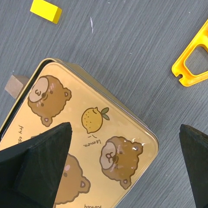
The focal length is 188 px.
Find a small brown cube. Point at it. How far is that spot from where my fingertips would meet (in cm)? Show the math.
Where the fingertips would meet: pixel (124, 127), depth ≈ 14.9 cm
Small brown cube: pixel (15, 84), depth ≈ 30.9 cm
Forward = object depth − fingertip depth = 30.9 − 14.9 = 16.0 cm
Right of the fingertips ≈ -18.5 cm
Down from the fingertips ≈ -5.1 cm
Straight-line distance = √(forward² + right² + down²) = √(16.0² + (-18.5)² + (-5.1)²) = 25.0 cm
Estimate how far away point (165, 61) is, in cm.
26.6
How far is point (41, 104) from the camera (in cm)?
24.8
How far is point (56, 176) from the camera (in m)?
0.120
